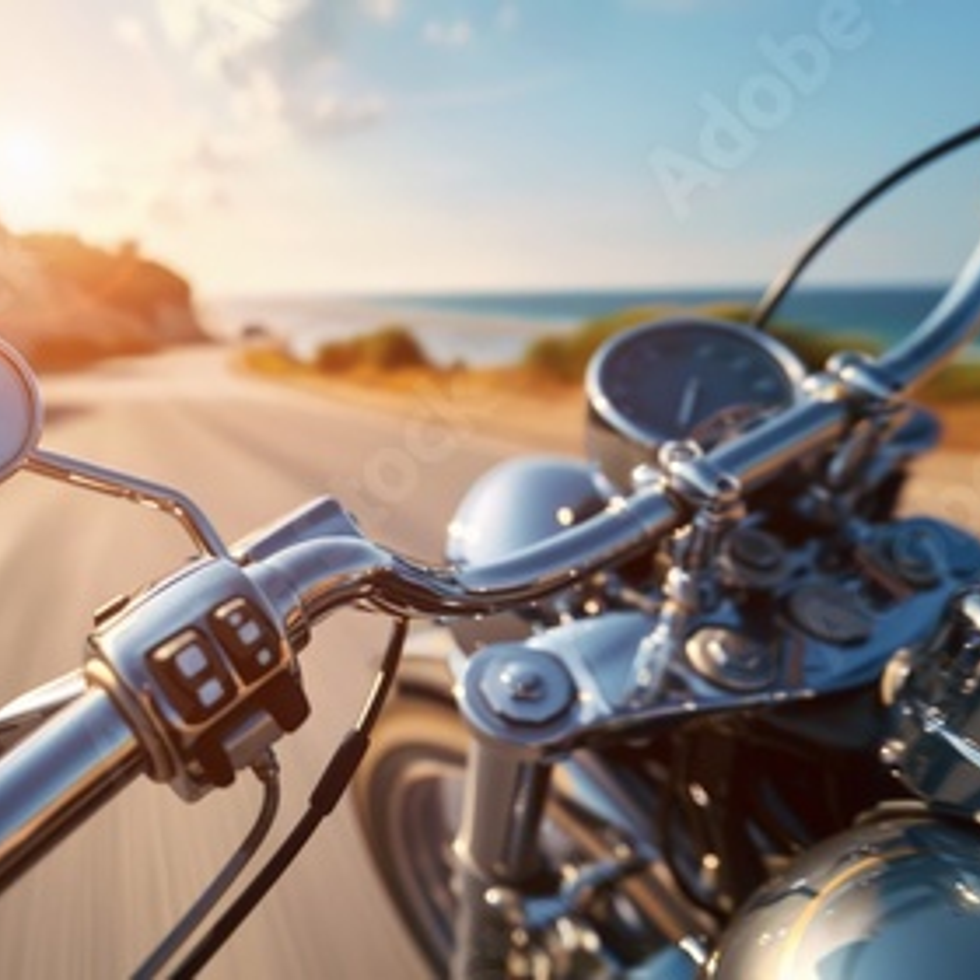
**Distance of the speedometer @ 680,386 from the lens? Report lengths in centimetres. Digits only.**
57.3

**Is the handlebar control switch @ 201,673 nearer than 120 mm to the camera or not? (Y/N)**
N

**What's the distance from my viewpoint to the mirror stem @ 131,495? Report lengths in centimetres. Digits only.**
33.2

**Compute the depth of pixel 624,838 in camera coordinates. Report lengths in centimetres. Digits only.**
53.0

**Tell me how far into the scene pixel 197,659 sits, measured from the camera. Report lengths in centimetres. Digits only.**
27.3

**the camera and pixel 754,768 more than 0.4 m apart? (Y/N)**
Y

